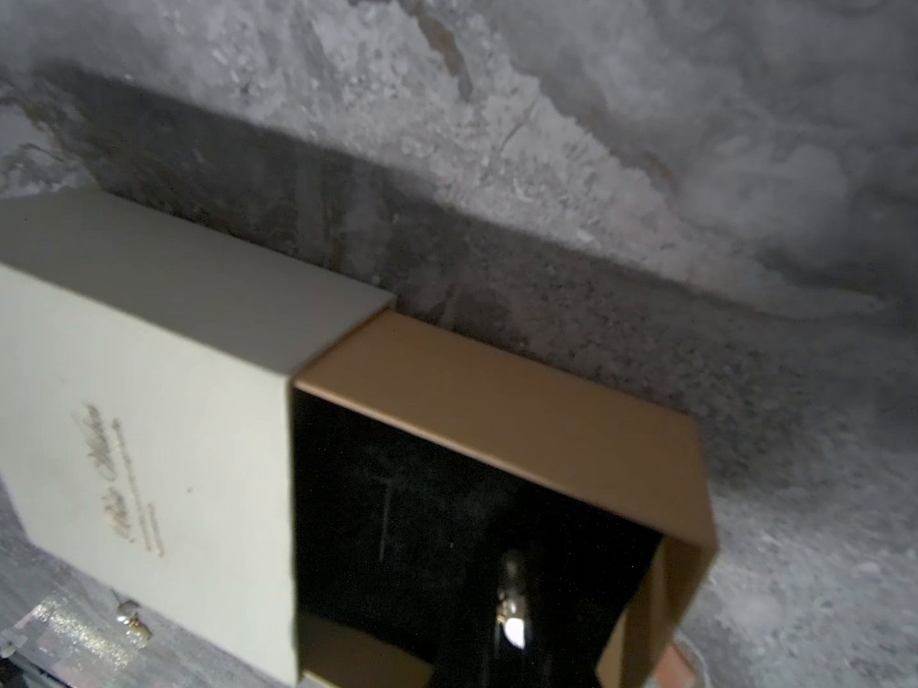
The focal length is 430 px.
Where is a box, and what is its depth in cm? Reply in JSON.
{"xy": [137, 341], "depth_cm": 7.7}
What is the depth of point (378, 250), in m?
0.098
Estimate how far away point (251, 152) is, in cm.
9.9
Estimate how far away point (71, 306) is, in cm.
7.9
